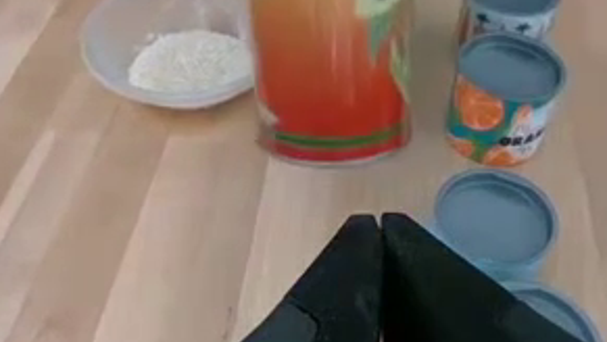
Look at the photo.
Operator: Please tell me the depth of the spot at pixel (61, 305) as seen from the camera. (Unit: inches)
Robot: I'd estimate 16.1 in.
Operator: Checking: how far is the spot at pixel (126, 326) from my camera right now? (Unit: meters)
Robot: 0.401 m from the camera.
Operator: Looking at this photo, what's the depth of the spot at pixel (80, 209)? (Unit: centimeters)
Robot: I'd say 45.4 cm.
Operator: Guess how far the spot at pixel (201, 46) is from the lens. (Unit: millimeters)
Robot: It's roughly 546 mm from the lens.
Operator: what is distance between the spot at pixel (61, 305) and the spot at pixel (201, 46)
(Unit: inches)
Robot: roughly 9.3 in
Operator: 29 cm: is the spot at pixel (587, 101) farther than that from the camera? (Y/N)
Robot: Y.
